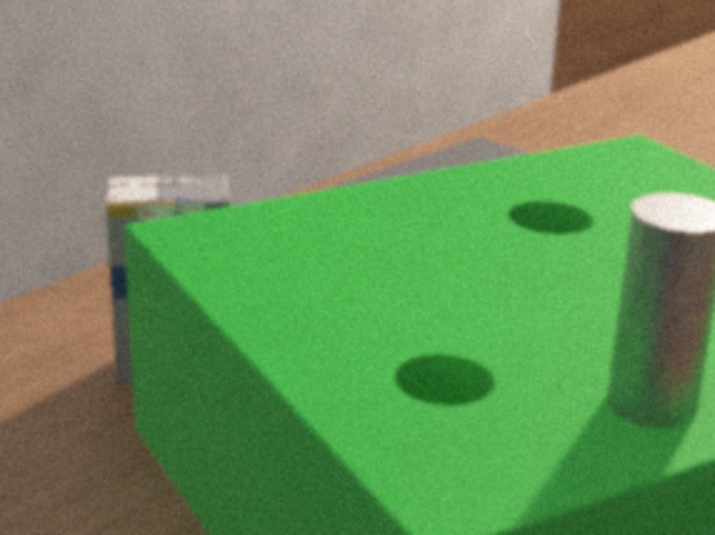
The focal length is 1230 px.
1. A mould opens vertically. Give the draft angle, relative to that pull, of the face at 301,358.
90 deg
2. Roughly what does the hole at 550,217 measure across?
2.2cm
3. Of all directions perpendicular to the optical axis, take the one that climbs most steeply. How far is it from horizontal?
65 deg
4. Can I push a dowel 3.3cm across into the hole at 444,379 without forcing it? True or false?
False
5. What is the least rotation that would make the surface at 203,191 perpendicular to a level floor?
88 deg
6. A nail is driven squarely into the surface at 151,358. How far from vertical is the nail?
90 deg
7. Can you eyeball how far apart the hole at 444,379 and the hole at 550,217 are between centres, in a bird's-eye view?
9.1cm
